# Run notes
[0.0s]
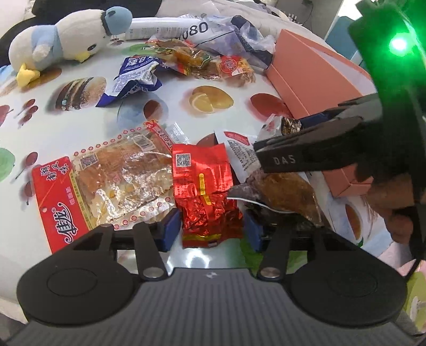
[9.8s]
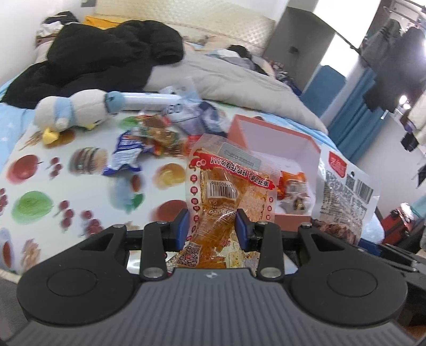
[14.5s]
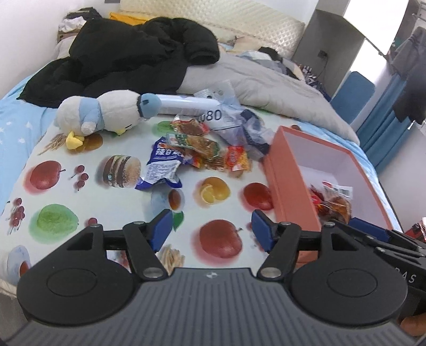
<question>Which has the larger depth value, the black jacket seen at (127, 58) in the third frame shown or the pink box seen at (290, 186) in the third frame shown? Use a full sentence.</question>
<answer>Between the black jacket seen at (127, 58) in the third frame shown and the pink box seen at (290, 186) in the third frame shown, the object deeper in the scene is the black jacket.</answer>
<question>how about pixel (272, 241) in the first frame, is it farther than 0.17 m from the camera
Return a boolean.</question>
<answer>False</answer>
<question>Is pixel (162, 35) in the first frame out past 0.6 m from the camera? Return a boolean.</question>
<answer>False</answer>
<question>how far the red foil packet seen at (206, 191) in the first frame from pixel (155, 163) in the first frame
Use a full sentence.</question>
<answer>Measured in 3D, the distance from the red foil packet seen at (206, 191) in the first frame to pixel (155, 163) in the first frame is 0.062 m.</answer>
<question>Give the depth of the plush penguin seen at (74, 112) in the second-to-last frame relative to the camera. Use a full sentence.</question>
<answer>Seen from the camera, the plush penguin seen at (74, 112) in the second-to-last frame lies at a depth of 0.408 m.</answer>
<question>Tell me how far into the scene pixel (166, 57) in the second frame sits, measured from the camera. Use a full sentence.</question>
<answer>The depth of pixel (166, 57) in the second frame is 0.719 m.</answer>
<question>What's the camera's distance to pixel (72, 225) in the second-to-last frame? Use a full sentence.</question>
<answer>Looking through the camera, pixel (72, 225) in the second-to-last frame is about 0.295 m away.</answer>
